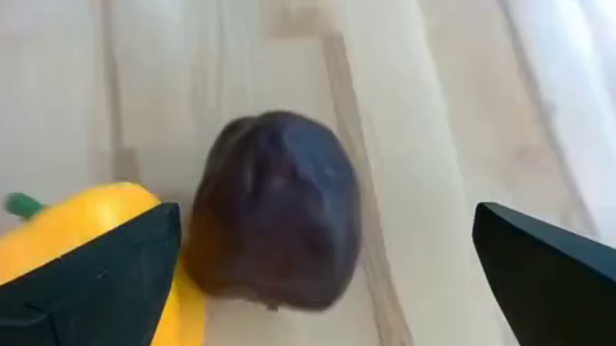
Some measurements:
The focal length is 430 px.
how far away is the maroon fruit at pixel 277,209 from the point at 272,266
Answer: 1.9 centimeters
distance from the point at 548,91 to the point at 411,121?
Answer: 7.6 centimeters
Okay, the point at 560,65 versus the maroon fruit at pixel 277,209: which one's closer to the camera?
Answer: The maroon fruit at pixel 277,209
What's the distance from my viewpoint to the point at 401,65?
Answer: 22.5 centimeters
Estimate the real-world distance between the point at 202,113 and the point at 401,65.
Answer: 10.5 centimeters
